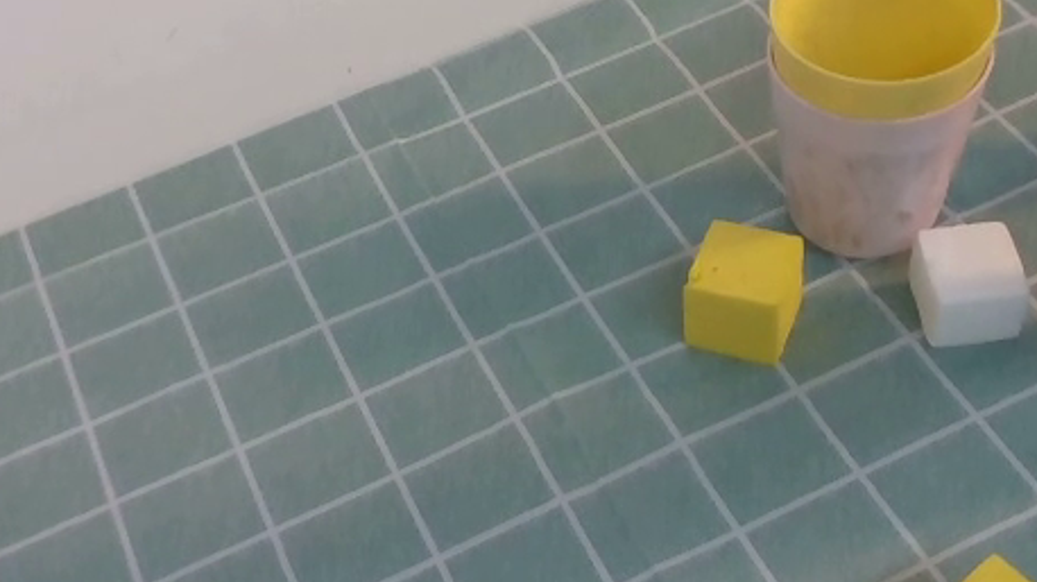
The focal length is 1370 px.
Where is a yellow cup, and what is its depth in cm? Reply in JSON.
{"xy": [881, 16], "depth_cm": 50.9}
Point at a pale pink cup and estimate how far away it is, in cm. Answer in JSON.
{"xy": [868, 184], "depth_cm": 50.0}
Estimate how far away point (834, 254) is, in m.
0.546
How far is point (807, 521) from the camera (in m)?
0.475
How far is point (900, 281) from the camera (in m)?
0.534
